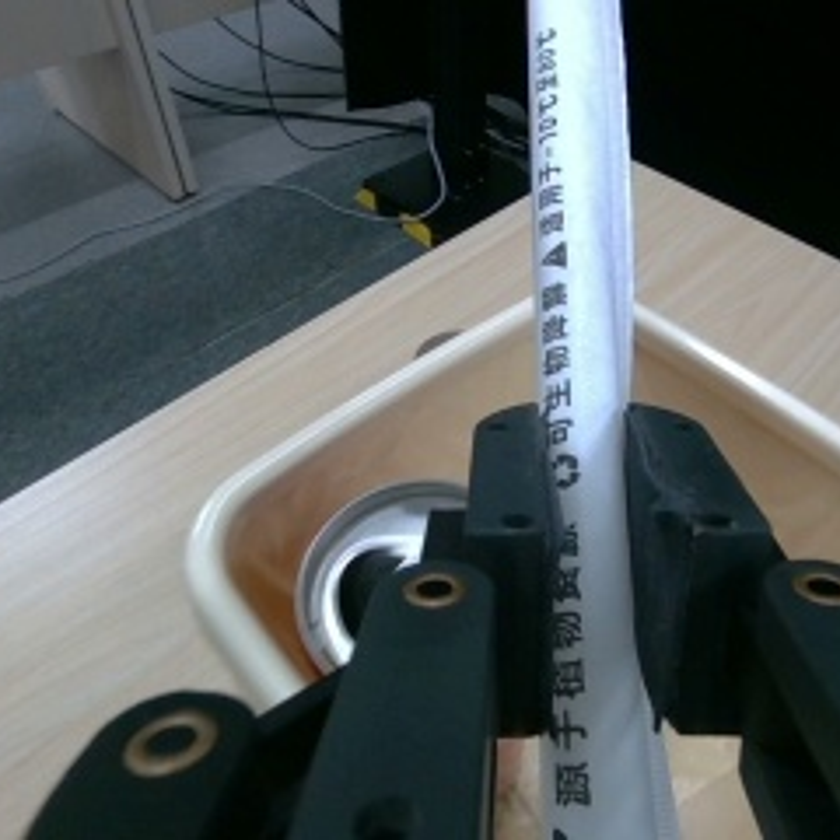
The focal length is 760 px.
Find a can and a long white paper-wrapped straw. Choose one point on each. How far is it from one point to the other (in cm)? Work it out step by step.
Can: at (369, 540), depth ≈ 17.4 cm
Long white paper-wrapped straw: at (603, 768), depth ≈ 8.5 cm
Offset in the image plane ≈ 4.6 cm
Depth offset = 17.4 - 8.5 = 8.9 cm
Distance = √(offset in the image plane² + depth offset²) = √(4.6² + 8.9²) = 10.0 cm
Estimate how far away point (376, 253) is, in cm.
150.3
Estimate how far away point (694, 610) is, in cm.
7.7
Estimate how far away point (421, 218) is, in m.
1.549
